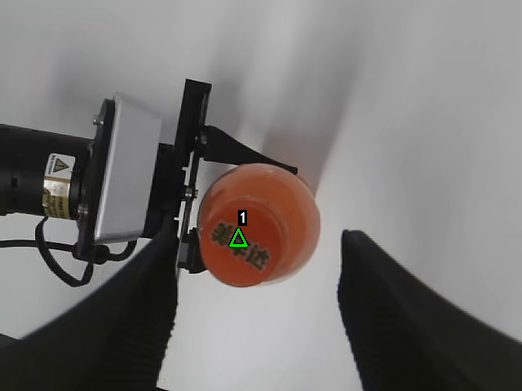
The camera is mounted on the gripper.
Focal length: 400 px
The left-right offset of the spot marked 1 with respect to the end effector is 0.7 centimeters left.
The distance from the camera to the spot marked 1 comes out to 13.8 centimeters.
